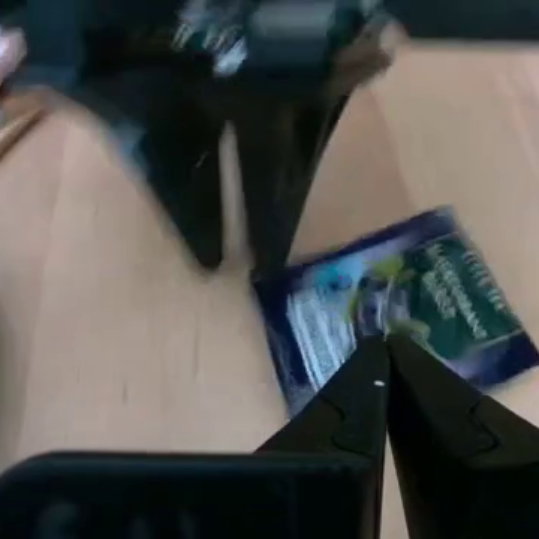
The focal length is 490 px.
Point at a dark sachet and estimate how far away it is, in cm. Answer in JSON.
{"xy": [406, 282], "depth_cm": 16.5}
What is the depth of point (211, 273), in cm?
17.6
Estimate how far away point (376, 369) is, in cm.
8.6
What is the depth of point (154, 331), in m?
0.17
